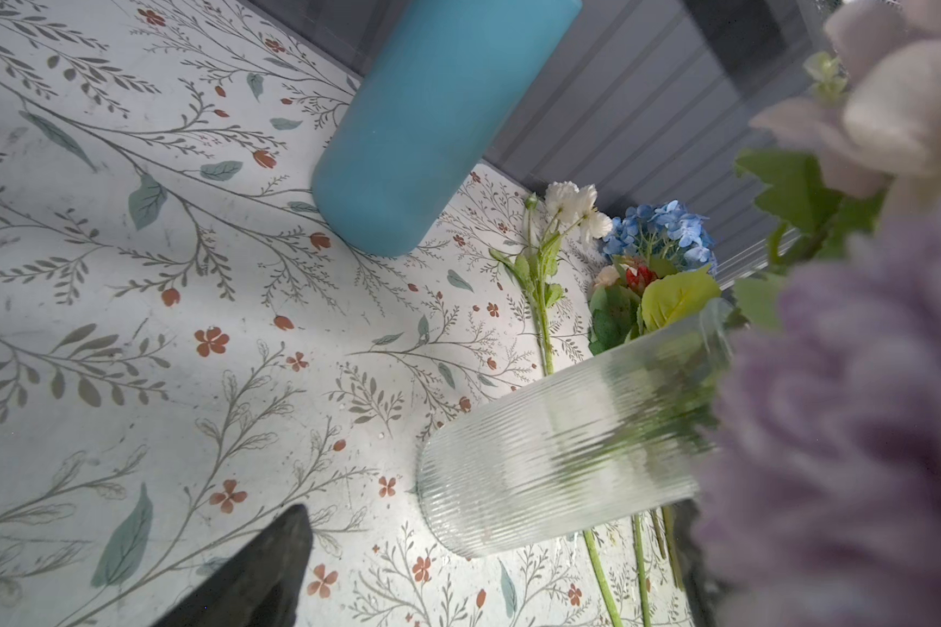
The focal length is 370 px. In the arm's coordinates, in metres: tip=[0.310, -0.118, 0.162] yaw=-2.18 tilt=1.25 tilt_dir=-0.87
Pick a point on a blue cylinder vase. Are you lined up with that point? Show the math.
Blue cylinder vase: pixel (474, 40)
Where the gripper would land if lowered straight down: (307, 582)
Offset right in the picture ≈ -0.031 m (measured parallel to the ground, though from here the point appears right of the landing spot)
Offset up in the picture ≈ 0.207 m
Picture right, in the arm's axes = (cos(yaw), sin(yaw)) = (cos(-2.18), sin(-2.18)) = (-0.572, -0.820)
Picture up, in the arm's axes = (-sin(yaw), cos(yaw)) = (0.820, -0.572)
Move = offset right × picture right + offset up × picture up = -0.031 × (-0.572, -0.820) + 0.207 × (0.820, -0.572) = (0.187, -0.093) m
New position = tip + move = (0.310, -0.118) + (0.187, -0.093) = (0.497, -0.211) m
Distance to move = √(0.187² + (-0.093)²) = 0.209 m
Lined up (within 0.02 m)? 0.209 ≥ 0.02, so no
